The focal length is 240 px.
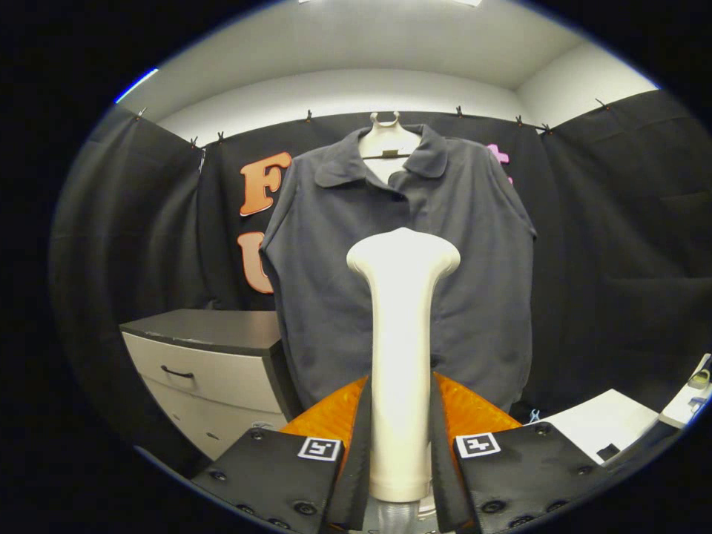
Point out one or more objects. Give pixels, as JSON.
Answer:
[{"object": "ceiling", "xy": [393, 44]}]

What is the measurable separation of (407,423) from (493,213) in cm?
37.6

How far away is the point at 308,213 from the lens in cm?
38.7

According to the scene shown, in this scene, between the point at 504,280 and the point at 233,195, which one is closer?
the point at 504,280

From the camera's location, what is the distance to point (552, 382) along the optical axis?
2.647ft

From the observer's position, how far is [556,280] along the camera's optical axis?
87.2 cm

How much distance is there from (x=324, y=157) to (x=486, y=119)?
1142 mm

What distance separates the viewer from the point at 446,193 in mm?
362

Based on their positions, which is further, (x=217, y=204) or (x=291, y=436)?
(x=217, y=204)

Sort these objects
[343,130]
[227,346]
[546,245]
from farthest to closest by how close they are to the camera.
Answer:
[343,130] → [546,245] → [227,346]

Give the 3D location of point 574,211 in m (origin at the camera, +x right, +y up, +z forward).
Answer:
(1.040, 0.336, 0.796)

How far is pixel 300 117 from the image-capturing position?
108.8cm

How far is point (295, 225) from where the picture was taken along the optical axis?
0.385 m

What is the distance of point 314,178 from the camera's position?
39.5 centimetres

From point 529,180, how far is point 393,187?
3.371ft

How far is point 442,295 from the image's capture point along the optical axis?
0.347 m

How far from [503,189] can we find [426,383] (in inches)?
15.04

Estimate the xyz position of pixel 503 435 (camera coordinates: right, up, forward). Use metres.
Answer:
(0.046, -0.066, 0.050)
